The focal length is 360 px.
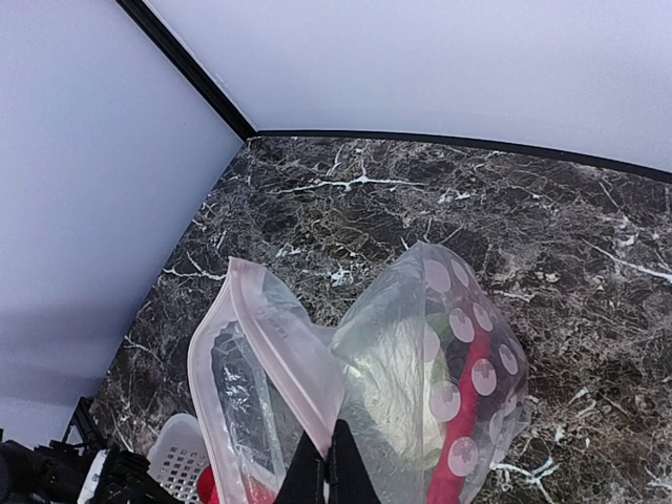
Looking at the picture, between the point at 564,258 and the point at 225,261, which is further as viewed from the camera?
the point at 225,261

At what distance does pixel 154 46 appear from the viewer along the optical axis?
1.954ft

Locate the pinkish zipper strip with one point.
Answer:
(275, 327)

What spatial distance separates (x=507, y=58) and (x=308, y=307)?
1.325ft

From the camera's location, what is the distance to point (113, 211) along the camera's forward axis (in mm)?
623

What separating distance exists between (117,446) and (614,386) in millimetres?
730

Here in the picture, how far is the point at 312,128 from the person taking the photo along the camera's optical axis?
69.1cm

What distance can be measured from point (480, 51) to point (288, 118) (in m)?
0.43

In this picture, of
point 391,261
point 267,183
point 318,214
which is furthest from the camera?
point 267,183

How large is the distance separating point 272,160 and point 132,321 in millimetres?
430

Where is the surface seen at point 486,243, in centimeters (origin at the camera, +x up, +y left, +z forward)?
(1.1, -18.8, 39.3)

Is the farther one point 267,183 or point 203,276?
point 267,183

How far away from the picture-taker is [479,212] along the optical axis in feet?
1.37

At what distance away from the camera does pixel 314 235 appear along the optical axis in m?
0.53

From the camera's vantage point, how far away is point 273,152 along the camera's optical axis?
0.69 m

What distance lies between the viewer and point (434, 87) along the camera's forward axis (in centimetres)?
45.2

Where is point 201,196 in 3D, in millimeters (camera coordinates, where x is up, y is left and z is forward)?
(126, 282, 774)

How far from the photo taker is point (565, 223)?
1.160ft
